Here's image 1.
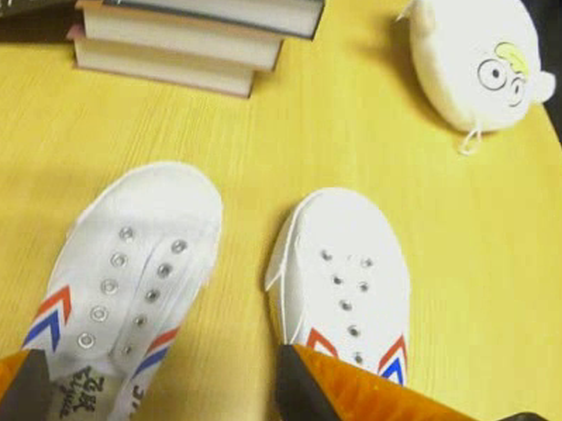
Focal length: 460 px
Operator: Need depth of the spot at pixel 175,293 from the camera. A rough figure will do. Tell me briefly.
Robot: Maybe 252 millimeters.
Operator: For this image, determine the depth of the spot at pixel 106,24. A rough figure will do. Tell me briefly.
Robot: Roughly 336 millimeters from the viewpoint.
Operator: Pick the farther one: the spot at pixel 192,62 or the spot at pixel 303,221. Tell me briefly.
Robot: It's the spot at pixel 192,62.
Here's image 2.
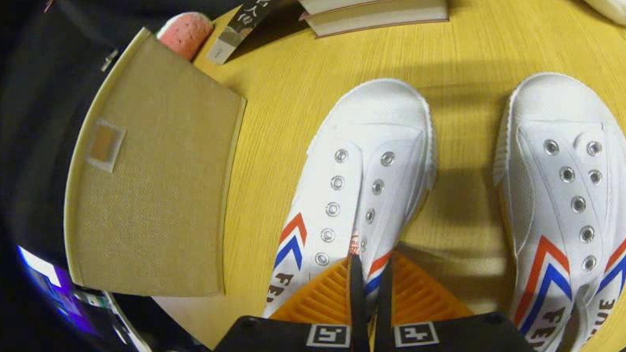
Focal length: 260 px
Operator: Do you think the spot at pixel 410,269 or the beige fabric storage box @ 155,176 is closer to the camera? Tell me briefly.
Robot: That would be the spot at pixel 410,269.
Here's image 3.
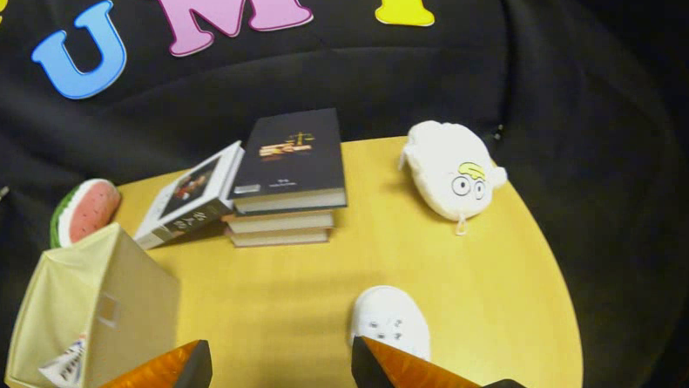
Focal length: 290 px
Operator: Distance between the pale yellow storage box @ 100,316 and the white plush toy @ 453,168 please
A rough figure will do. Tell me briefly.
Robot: 518 millimeters
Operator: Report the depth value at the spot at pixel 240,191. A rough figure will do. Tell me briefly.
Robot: Close to 386 millimeters.
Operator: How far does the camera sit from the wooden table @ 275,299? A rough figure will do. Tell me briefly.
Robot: The camera is 374 millimeters from the wooden table @ 275,299.
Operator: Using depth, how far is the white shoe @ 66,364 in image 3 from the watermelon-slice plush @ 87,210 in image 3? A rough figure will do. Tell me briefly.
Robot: Around 453 millimeters, point to point.
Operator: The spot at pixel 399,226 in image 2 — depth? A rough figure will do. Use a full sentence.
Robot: The camera is 140 millimeters from the spot at pixel 399,226 in image 2.
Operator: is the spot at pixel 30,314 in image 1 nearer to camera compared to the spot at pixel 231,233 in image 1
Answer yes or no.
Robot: yes
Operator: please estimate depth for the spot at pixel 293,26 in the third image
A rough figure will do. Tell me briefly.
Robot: Looks like 568 millimeters.
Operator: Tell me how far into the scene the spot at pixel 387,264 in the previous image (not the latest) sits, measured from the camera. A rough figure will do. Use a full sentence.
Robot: The camera is 130 millimeters from the spot at pixel 387,264 in the previous image (not the latest).
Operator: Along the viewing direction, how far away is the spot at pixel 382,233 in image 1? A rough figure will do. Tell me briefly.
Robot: Its depth is about 300 millimeters.
